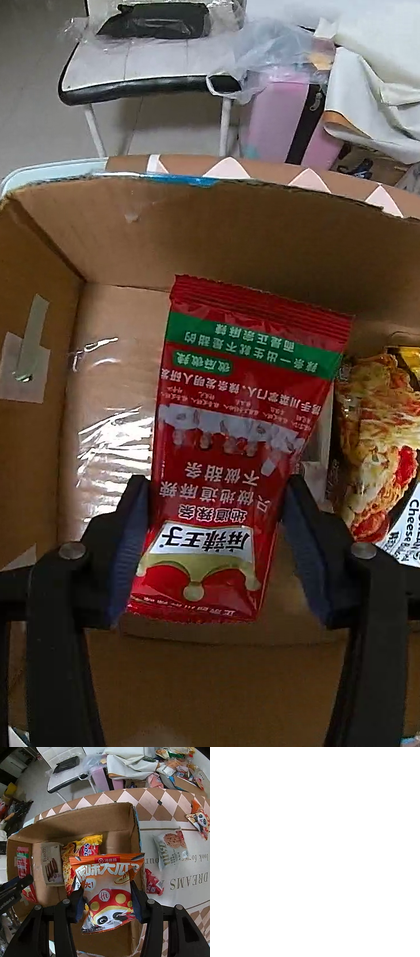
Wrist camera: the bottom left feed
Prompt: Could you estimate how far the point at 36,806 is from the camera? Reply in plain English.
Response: The camera is separated from the point at 36,806 by 1205 mm.

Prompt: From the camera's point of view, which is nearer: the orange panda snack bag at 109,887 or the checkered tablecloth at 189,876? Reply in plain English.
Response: Looking at the orange panda snack bag at 109,887 and the checkered tablecloth at 189,876, the camera sits closer to the orange panda snack bag.

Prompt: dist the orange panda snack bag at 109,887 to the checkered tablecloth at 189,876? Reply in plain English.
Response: The estimated distance from the checkered tablecloth at 189,876 to the orange panda snack bag at 109,887 is 230 mm.

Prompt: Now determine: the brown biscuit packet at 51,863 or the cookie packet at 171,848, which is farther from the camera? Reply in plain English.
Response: Ranking the brown biscuit packet at 51,863 and the cookie packet at 171,848 by depth, the farther comes out as the brown biscuit packet.

